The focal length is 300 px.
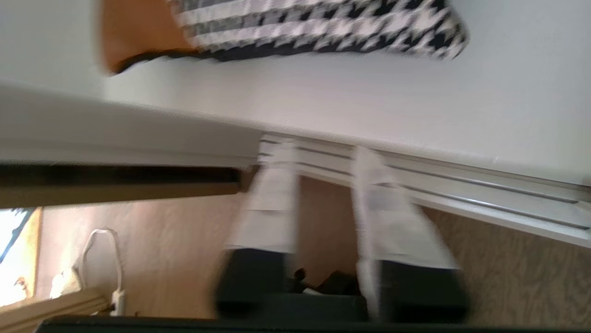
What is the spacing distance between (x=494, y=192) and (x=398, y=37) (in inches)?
21.98

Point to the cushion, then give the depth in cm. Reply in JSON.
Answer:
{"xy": [323, 23], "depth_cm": 21.5}

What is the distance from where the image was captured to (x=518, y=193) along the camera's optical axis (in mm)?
592

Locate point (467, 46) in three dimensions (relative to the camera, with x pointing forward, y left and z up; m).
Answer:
(0.218, -0.126, 0.089)

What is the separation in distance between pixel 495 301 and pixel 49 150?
37.30 inches

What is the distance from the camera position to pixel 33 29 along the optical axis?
44.0 centimetres

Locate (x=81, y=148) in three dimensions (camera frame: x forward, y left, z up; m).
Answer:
(0.541, 0.398, 0.035)

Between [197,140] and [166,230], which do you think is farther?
[166,230]

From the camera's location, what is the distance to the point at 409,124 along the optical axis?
24.1cm

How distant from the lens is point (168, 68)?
408mm

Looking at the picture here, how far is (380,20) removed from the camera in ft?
0.645

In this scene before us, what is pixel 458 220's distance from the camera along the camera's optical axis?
72.6cm

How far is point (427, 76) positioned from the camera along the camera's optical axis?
0.763 ft

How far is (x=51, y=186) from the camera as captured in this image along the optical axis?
24.80 inches

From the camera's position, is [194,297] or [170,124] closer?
[170,124]

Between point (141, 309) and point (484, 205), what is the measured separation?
1621 millimetres

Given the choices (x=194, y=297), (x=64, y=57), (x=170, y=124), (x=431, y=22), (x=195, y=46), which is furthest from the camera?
(x=194, y=297)

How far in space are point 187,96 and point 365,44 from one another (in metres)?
0.263
